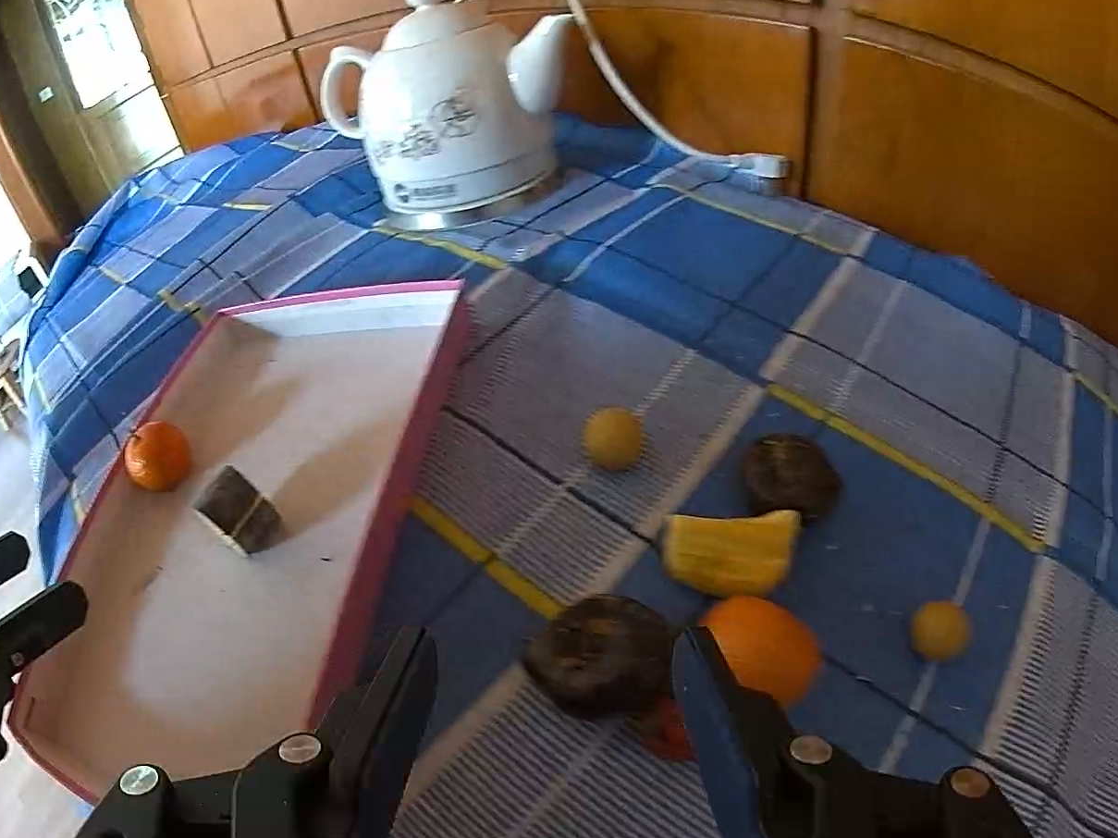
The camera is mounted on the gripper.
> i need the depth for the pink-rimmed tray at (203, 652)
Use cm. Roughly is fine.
It's roughly 21cm from the lens.
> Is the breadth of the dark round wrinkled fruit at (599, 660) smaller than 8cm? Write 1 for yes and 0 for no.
1
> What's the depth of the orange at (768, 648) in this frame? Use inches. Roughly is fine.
I'd estimate 6in.
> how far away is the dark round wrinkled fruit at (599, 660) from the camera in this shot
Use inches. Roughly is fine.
Depth: 7in.
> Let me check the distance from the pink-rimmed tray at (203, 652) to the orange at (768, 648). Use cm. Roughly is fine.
That's roughly 23cm.
